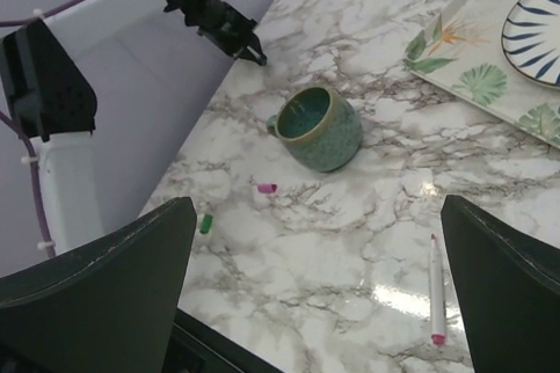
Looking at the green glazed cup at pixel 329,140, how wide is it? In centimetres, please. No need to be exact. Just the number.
12
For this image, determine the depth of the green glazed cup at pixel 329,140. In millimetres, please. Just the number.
577
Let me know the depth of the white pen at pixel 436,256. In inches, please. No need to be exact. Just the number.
19
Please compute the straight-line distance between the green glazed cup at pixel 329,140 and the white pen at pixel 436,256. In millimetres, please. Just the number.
196
